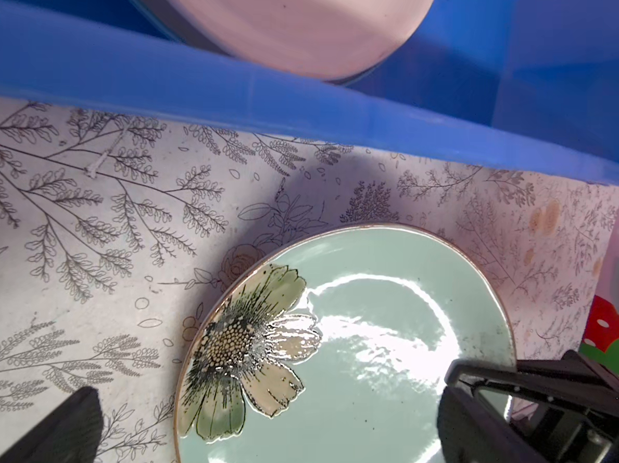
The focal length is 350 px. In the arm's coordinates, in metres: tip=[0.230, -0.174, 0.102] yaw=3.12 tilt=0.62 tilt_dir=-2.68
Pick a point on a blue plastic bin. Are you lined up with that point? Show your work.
Blue plastic bin: pixel (544, 36)
Where the gripper would land if lowered vertically: (165, 283)
Offset right in the image ≈ 0.281 m
Offset up in the image ≈ 0.136 m
Image right, in the arm's axes = (cos(yaw), sin(yaw)) = (cos(3.12), sin(3.12)) = (-1.000, 0.022)
Image up, in the arm's axes = (-sin(yaw), cos(yaw)) = (-0.022, -1.000)
Move = offset right × image right + offset up × image up = 0.281 × (-1.000, 0.022) + 0.136 × (-0.022, -1.000) = (-0.284, -0.130) m
Target = tip + move = (0.230, -0.174) + (-0.284, -0.130) = (-0.054, -0.304) m
Length of the move = √((-0.284)² + (-0.130)²) = 0.312 m
Lined up (within 0.02 m)? 0.312 ≥ 0.02, so no
